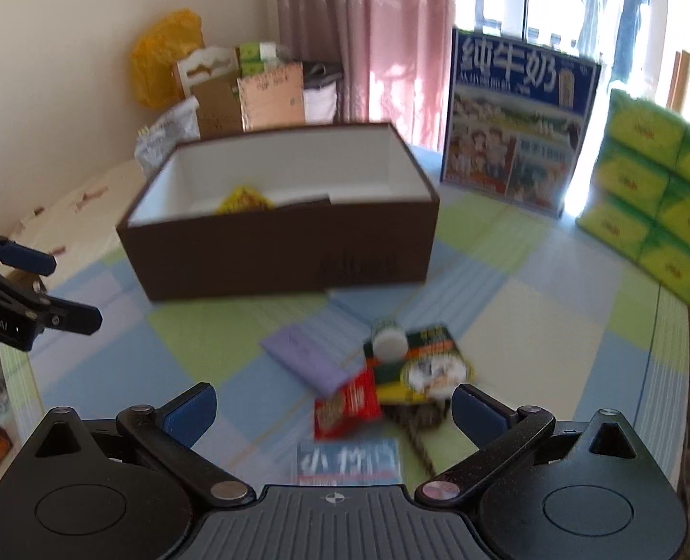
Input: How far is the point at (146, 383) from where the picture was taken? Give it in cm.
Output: About 32 cm
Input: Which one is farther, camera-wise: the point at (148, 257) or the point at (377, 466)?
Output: The point at (148, 257)
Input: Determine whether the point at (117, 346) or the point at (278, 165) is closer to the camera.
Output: The point at (117, 346)
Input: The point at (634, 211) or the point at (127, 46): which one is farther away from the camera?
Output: The point at (127, 46)
